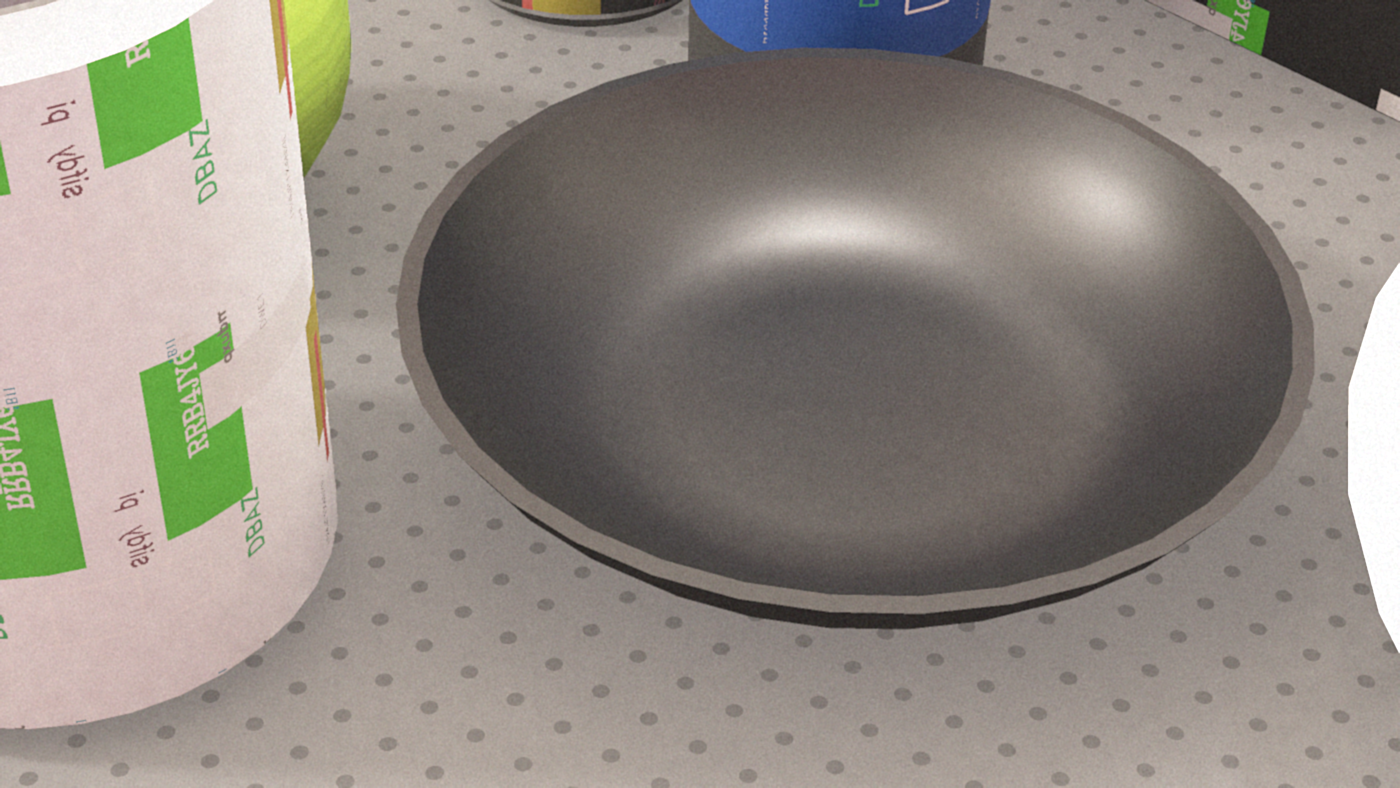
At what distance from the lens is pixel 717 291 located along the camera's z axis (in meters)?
0.378

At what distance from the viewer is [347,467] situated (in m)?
0.350

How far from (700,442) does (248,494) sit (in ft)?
0.252

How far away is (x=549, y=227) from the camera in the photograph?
14.61 inches

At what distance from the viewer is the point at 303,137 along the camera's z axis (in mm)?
371

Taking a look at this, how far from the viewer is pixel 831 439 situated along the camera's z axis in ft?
1.151

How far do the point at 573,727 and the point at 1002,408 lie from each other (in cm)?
8.7

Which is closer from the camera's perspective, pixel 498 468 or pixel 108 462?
pixel 108 462

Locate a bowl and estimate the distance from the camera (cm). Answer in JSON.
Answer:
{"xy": [855, 335], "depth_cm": 37.0}

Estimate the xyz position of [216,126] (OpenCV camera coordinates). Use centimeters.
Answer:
(-5.4, -3.0, 26.6)

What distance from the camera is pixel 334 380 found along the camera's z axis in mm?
365

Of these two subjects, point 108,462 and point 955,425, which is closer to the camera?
point 108,462

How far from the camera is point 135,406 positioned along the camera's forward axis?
0.276m

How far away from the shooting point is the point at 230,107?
26.7 cm

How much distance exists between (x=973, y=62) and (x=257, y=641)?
7.00 inches

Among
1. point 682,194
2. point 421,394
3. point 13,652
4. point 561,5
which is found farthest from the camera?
point 561,5

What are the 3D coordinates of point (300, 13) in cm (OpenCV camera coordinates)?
(-6.1, -5.8, 36.3)

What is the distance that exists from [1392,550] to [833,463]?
0.263 ft
